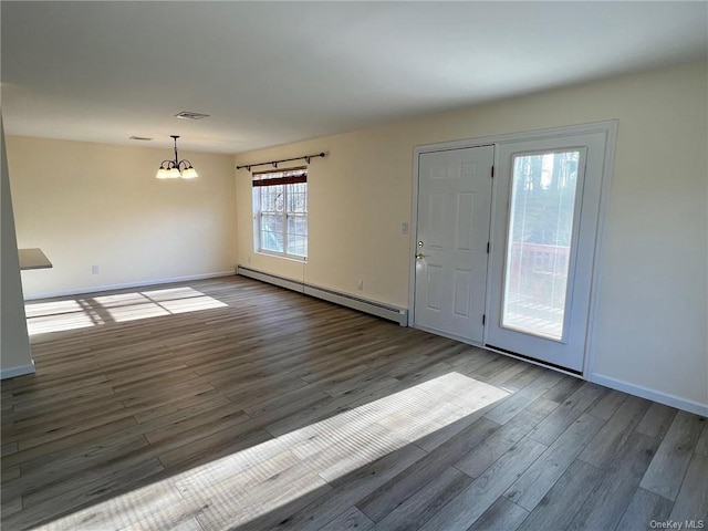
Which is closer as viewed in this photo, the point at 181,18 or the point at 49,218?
the point at 181,18

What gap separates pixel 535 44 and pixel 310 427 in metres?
2.77

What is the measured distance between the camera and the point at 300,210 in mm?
6426

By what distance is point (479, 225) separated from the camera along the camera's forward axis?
387cm

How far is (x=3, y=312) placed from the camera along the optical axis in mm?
3156

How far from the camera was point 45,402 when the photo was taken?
2.87 metres

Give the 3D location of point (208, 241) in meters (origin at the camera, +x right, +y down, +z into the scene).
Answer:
(-2.80, -0.46, 7.47)

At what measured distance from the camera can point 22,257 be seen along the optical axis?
13.8 ft

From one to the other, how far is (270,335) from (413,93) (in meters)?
2.86

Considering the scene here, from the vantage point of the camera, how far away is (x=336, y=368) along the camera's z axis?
3473 mm

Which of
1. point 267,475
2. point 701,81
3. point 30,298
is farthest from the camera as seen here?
point 30,298

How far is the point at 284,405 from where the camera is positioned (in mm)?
2842

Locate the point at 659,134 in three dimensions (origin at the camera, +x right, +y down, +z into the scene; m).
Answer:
(2.17, -0.93, 2.76)

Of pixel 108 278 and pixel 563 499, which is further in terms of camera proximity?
pixel 108 278

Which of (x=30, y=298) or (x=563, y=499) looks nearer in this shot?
(x=563, y=499)

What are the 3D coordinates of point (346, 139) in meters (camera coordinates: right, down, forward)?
(-0.10, -1.69, 5.23)

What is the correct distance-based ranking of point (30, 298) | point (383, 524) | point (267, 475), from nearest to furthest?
point (383, 524) < point (267, 475) < point (30, 298)

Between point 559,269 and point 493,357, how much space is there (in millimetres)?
1036

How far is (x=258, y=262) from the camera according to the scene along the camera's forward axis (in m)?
7.37

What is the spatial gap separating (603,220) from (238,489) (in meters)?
3.15

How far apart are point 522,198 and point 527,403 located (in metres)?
1.77

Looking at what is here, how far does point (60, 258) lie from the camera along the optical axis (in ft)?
19.5

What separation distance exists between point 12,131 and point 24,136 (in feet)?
1.40
